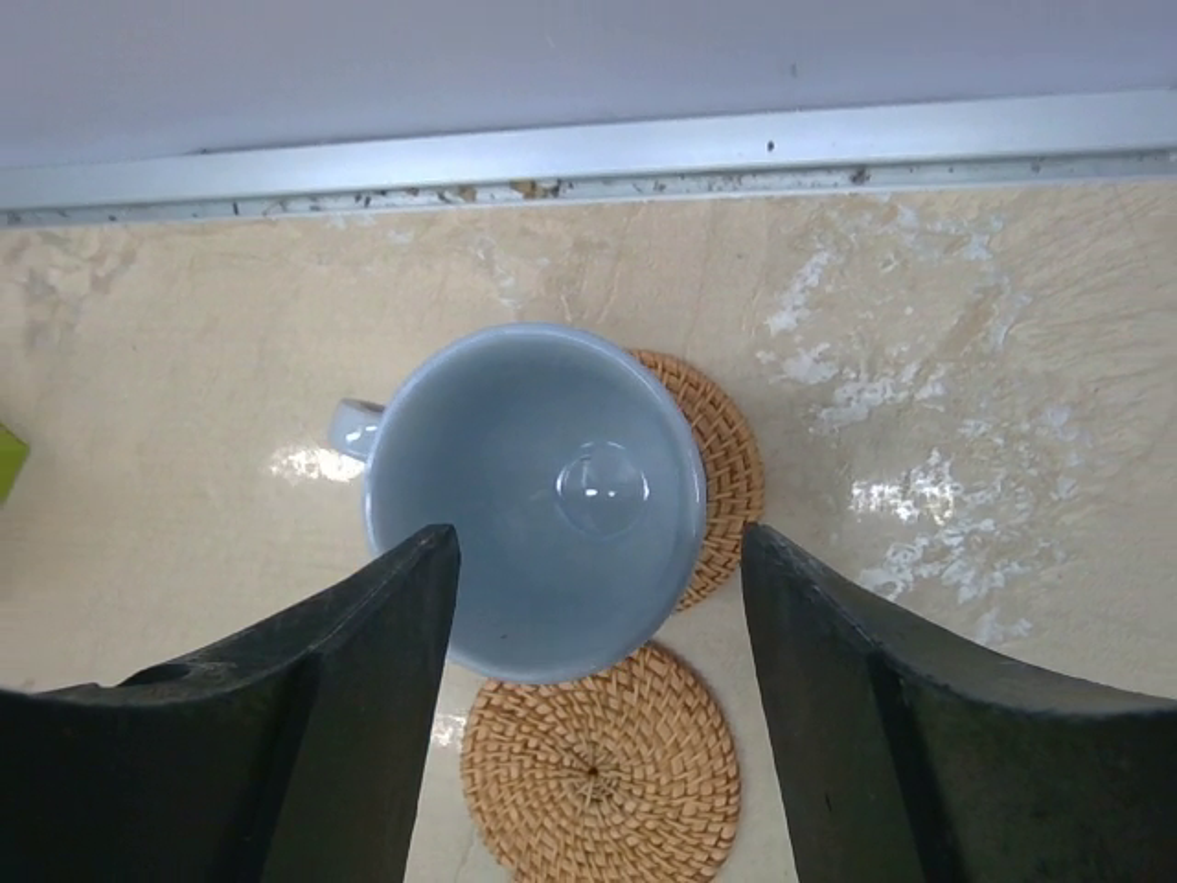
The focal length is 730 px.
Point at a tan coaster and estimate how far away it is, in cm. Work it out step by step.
Location: (602, 777)
Endpoints: (462, 763), (736, 763)
Size in pixels = 736 - 462 = 274 px
Actual size ≈ 10.6 cm
Distance from the camera = focal length × actual size / size in pixels = 730 × 10.6 / 274 = 28.2 cm
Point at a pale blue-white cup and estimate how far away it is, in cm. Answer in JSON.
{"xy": [534, 436], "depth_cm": 22.0}
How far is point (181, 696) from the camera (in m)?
0.061
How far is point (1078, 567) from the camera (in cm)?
23.6
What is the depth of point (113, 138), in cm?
33.0
